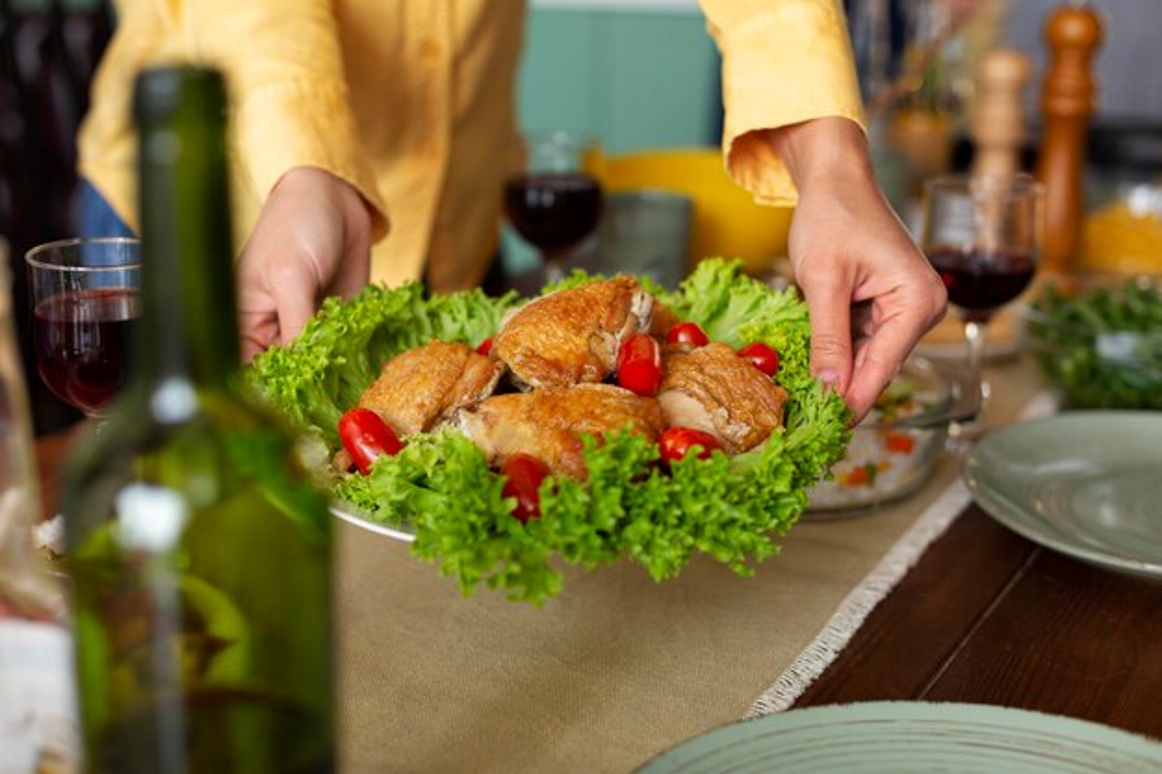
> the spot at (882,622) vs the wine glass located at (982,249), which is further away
wine glass located at (982,249)
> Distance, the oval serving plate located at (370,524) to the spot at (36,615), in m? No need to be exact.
0.22
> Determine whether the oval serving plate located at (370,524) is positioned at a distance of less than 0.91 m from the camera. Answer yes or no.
no
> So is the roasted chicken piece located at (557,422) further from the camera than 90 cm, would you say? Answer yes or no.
yes
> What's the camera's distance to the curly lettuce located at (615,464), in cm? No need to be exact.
113
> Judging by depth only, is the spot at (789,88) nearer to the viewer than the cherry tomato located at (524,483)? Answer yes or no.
no
